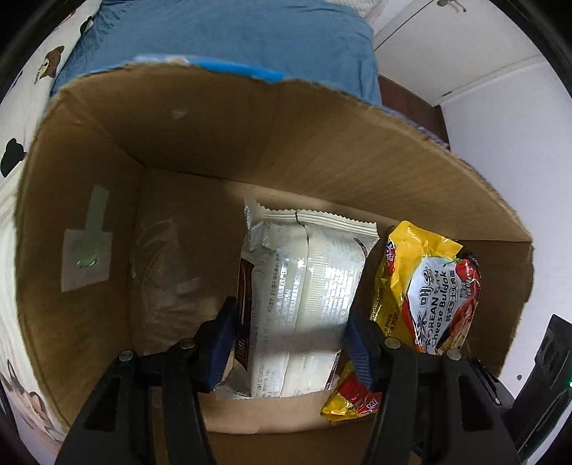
### Tell me which of the white snack packet at pixel (307,283) and pixel (194,200) is more distant from the lens.
pixel (194,200)

### How far is the open cardboard box at pixel (322,143) from where the picture was taken (millimetres)? Number only.
75

### Measure the straight-line distance from the open cardboard box at pixel (322,143) to pixel (306,299). Report lengths in millimetres. Number only.
64

### depth check: pixel (276,281) beyond pixel (131,291)?
no

### Depth estimate for pixel (306,299), please. Report lengths in millimetres. Number only.
92

